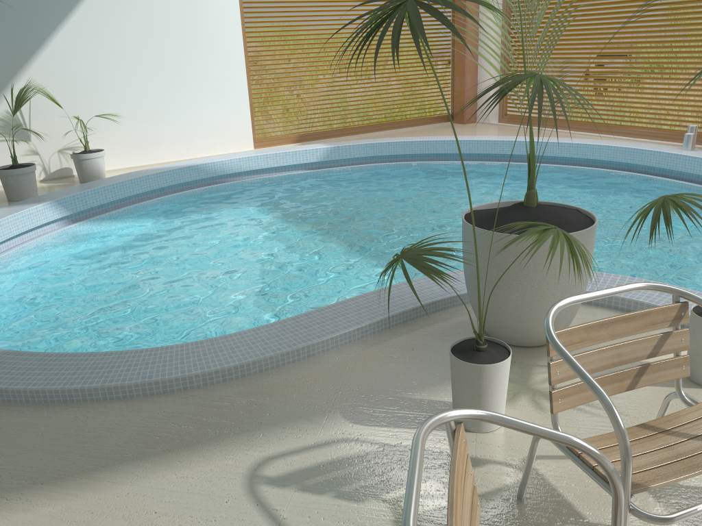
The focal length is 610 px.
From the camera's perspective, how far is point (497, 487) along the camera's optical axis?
2169mm

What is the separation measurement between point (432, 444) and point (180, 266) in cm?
350

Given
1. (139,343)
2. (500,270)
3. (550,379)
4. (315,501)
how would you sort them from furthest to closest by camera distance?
(139,343), (500,270), (315,501), (550,379)

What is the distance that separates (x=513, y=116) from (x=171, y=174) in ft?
20.9

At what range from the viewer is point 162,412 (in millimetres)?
2722

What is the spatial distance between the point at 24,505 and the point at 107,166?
681 cm

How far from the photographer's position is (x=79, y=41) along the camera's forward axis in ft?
25.3

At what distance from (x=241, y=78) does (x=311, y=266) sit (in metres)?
4.85

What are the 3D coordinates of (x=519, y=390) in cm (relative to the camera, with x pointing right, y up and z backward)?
(76, -58, -275)

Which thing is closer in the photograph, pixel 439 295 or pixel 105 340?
pixel 439 295

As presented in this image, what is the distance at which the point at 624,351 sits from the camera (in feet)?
6.33

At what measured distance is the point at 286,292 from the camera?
4.64 metres

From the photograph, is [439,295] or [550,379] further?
[439,295]

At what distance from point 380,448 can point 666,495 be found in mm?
1019

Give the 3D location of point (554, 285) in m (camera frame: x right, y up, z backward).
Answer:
(0.96, -0.11, -2.87)

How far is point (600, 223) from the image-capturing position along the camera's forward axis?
5907 mm

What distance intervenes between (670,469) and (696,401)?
16.1 inches

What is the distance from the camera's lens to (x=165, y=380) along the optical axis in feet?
9.33

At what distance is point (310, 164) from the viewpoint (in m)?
9.05

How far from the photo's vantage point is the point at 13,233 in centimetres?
598

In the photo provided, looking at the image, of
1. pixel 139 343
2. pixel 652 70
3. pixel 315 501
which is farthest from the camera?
pixel 652 70

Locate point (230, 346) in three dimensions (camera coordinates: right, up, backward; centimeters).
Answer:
(-62, -43, -311)

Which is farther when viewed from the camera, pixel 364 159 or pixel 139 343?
pixel 364 159
